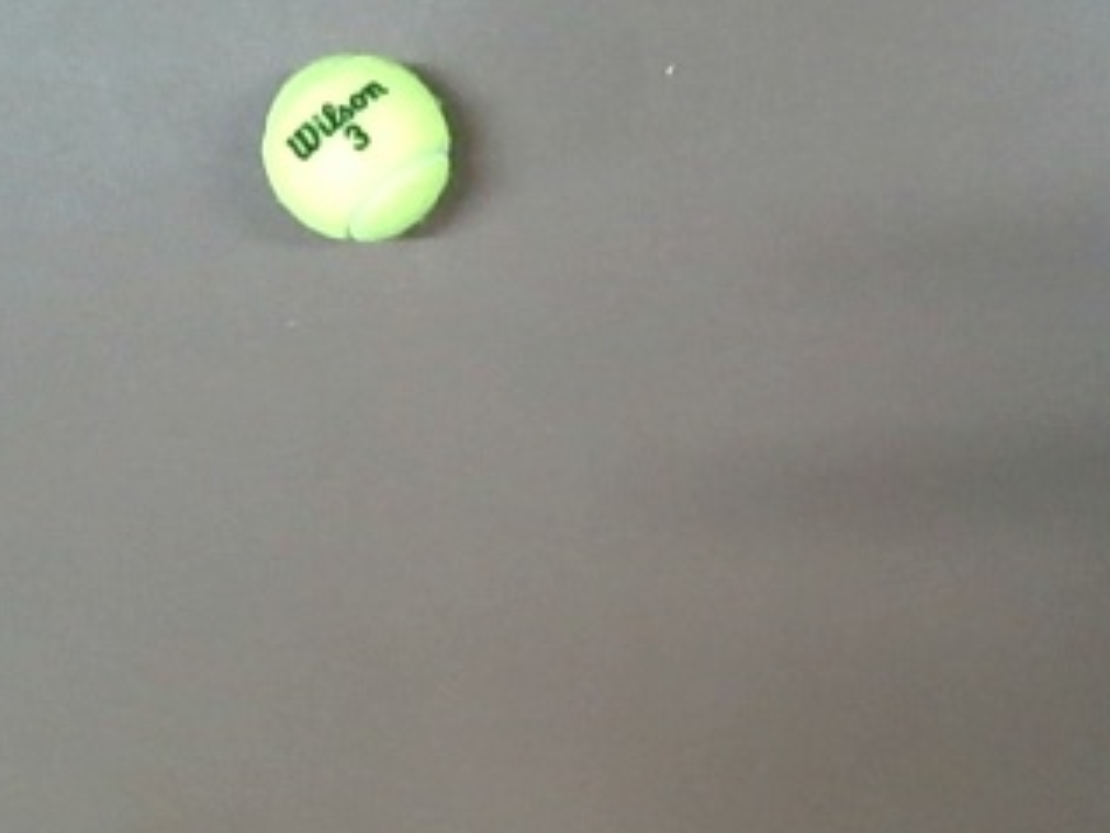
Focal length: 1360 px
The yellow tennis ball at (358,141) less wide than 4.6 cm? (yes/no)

no

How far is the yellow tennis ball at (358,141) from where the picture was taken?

around 48.7 cm

